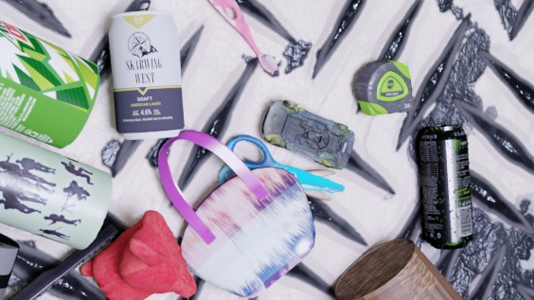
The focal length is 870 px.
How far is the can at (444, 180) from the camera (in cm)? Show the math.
Edge pixels: (440, 125), (449, 248)
Actual size across the view ~ 13.9 cm
Apparent size = sqrt((449 - 440)**2 + (248 - 125)**2) = 123 px
Depth = focal length * actual size / apparent size = 870 * 13.9 / 123 = 98.3 cm
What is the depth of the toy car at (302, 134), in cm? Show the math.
Edge pixels: (264, 116), (351, 153)
Actual size across the view ~ 9.8 cm
Apparent size = sqrt((351 - 264)**2 + (153 - 116)**2) = 95 px
Depth = focal length * actual size / apparent size = 870 * 9.8 / 95 = 89.7 cm
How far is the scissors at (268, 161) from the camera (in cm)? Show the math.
Edge pixels: (217, 177), (344, 187)
Actual size across the view ~ 13.1 cm
Apparent size = sqrt((344 - 217)**2 + (187 - 177)**2) = 127 px
Depth = focal length * actual size / apparent size = 870 * 13.1 / 127 = 89.7 cm
